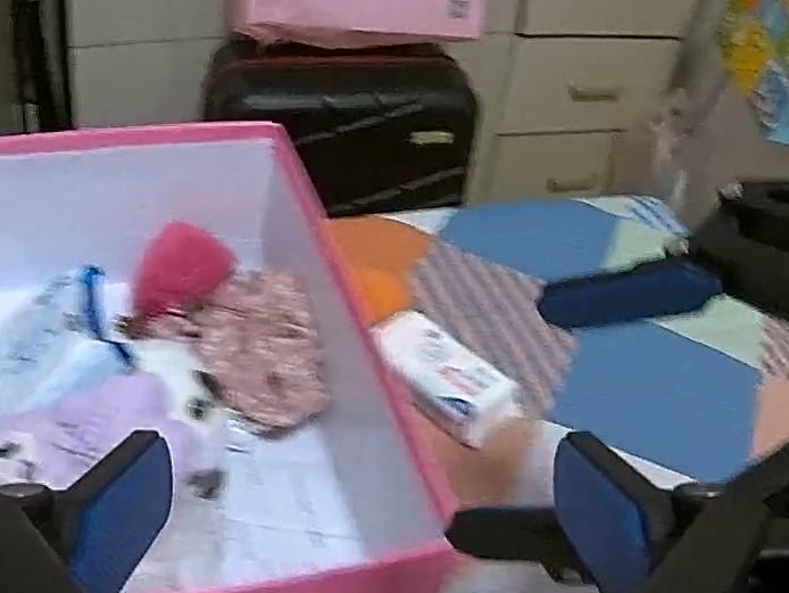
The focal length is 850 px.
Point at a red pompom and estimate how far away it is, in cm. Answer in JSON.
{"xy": [181, 258], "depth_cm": 46.7}
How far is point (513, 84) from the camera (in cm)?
136.0
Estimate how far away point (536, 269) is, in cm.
57.2
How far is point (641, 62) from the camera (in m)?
1.40
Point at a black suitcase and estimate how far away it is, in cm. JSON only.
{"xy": [346, 116], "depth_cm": 104.8}
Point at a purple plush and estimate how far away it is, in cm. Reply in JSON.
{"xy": [50, 441], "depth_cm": 31.1}
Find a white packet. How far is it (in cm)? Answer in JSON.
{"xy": [454, 378], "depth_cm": 44.8}
